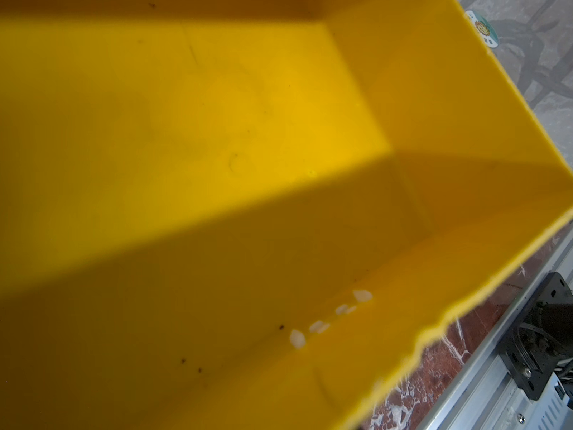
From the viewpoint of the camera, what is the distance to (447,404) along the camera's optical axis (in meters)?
0.27

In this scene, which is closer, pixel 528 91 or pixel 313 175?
pixel 313 175

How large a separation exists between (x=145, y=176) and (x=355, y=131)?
0.379ft

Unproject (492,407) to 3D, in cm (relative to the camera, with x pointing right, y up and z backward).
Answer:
(25.3, -22.0, -28.5)

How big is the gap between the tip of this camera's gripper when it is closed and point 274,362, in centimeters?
2.0

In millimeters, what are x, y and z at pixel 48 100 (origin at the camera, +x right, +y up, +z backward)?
(-97, 44, -101)

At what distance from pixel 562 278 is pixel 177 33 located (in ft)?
1.97

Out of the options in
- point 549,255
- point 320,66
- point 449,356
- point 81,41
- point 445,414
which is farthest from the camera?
point 549,255

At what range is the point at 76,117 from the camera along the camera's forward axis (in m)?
0.10

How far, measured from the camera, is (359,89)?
154 mm

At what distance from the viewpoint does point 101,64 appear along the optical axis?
111mm

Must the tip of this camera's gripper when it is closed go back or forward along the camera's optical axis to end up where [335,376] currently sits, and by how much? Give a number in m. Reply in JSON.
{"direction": "back", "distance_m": 0.024}

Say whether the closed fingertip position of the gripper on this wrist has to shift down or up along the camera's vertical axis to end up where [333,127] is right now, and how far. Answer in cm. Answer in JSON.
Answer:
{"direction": "up", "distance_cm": 9.9}

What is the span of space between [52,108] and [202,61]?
0.220 feet

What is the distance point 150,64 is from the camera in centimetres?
11.8

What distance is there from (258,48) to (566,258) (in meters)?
0.61

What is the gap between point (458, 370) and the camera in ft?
0.94

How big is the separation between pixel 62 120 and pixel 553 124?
759 millimetres

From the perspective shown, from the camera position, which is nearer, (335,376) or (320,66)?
(335,376)

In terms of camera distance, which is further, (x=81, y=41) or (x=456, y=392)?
(x=456, y=392)

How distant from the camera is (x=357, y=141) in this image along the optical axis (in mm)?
146

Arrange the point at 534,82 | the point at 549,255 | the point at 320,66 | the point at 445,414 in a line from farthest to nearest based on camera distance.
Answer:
the point at 534,82
the point at 549,255
the point at 445,414
the point at 320,66

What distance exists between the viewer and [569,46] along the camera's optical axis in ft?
1.39

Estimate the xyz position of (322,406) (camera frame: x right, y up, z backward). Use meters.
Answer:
(0.009, -0.046, -0.061)

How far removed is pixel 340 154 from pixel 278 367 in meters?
0.10

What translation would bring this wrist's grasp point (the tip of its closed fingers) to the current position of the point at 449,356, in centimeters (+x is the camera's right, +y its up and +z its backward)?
(19.8, -11.4, -19.4)

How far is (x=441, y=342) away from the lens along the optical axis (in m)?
0.29
